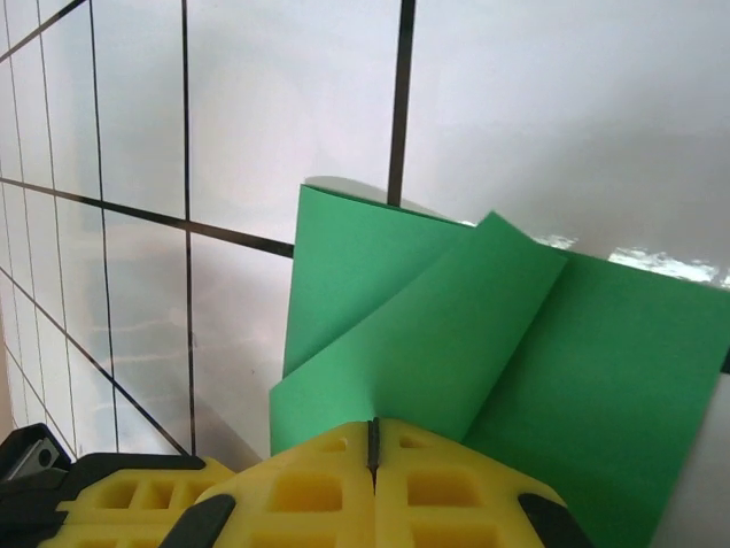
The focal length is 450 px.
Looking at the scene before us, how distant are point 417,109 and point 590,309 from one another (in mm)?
51

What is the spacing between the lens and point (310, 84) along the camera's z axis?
4.47 inches

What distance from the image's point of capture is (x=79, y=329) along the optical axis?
294 mm

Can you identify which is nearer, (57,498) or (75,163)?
(57,498)

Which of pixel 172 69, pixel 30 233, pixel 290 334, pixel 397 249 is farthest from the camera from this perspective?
pixel 30 233

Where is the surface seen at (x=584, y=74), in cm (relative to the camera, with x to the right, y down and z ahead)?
(3.4, -3.1, 7.0)

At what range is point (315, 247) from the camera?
4.58 inches

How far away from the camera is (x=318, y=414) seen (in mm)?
110

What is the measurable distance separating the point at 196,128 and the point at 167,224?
45mm

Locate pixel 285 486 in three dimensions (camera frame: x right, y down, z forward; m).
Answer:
(-0.012, 0.033, 0.069)

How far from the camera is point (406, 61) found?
3.65 inches

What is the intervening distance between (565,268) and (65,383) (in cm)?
38.2

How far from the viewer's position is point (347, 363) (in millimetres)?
98

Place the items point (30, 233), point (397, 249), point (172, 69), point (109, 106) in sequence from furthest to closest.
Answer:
point (30, 233)
point (109, 106)
point (172, 69)
point (397, 249)

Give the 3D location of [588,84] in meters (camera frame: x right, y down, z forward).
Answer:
(0.034, -0.029, 0.070)

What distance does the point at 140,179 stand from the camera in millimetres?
196

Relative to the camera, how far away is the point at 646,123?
0.065 metres

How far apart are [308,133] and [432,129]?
3.9cm

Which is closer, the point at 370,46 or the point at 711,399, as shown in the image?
the point at 711,399

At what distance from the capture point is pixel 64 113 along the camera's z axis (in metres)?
0.266

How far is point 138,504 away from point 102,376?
0.166 meters

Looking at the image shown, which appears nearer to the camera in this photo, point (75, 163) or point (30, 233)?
point (75, 163)

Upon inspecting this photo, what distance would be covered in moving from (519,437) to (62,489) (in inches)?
5.29
